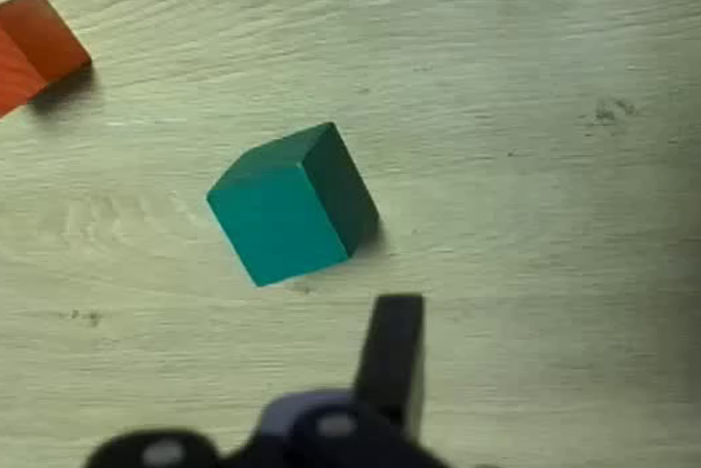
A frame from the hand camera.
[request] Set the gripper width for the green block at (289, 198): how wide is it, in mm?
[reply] about 65 mm
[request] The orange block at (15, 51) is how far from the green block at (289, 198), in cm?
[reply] about 13.2 cm
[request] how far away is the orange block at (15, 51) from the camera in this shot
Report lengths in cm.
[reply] about 41.9 cm
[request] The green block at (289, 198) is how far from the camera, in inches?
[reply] about 16.5 in
